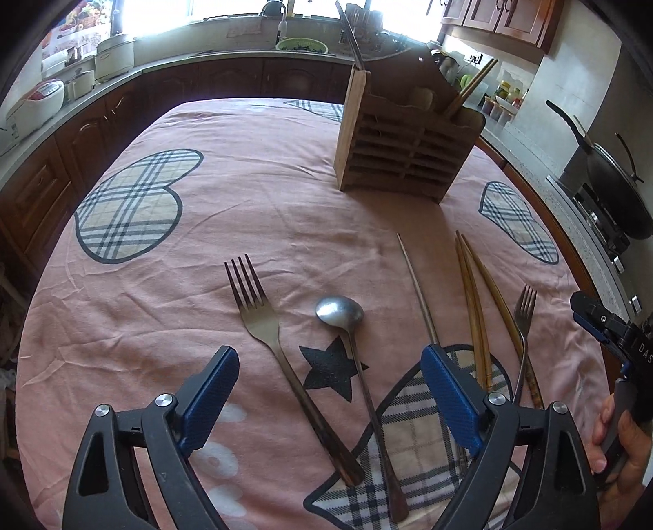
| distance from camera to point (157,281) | 16.0 cm. |
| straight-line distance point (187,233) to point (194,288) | 5.9 cm. |
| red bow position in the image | Not visible. |
